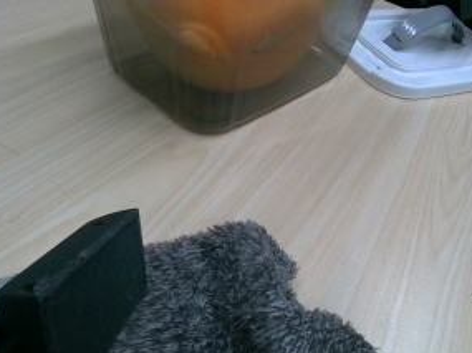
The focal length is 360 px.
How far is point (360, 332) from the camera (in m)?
0.183
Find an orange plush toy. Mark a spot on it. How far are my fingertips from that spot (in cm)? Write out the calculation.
Where the fingertips would meet: pixel (308, 222), depth ~ 11.4 cm
Orange plush toy: pixel (231, 43), depth ~ 21.2 cm
Ahead = object depth - fingertip depth = 21.2 - 11.4 = 9.8 cm
Right of the fingertips ~ -3.8 cm
Down from the fingertips ~ -9.9 cm
Straight-line distance = sqrt(ahead**2 + right**2 + down**2) = sqrt(9.8**2 + (-3.8)**2 + (-9.9)**2) = 14.4 cm
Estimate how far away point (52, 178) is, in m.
0.210
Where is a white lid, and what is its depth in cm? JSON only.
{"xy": [434, 67], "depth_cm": 38.0}
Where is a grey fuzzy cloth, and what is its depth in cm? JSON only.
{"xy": [221, 337], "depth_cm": 15.2}
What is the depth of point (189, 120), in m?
0.254
